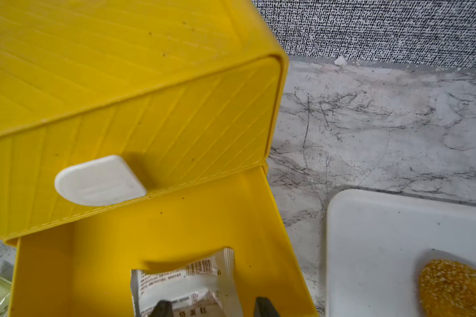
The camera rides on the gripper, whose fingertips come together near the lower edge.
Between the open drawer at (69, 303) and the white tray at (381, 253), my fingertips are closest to the open drawer.
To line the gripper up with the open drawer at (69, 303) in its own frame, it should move 4.8 inches left and 3.0 inches down.
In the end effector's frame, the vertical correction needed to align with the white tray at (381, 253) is 3.5 inches down.
